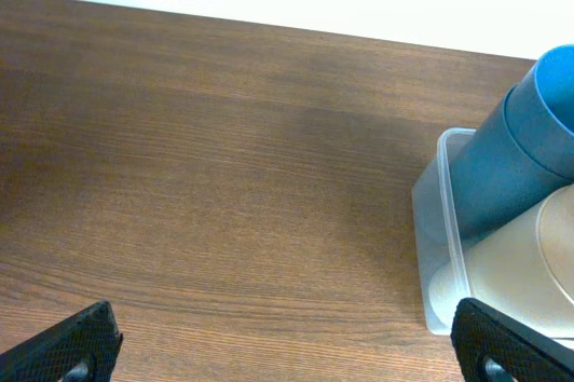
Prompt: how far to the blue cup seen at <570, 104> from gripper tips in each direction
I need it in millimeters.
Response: Right: 209 mm, up: 20 mm, forward: 190 mm.

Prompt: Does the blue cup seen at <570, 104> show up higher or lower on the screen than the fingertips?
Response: Higher.

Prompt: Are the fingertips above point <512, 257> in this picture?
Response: No.

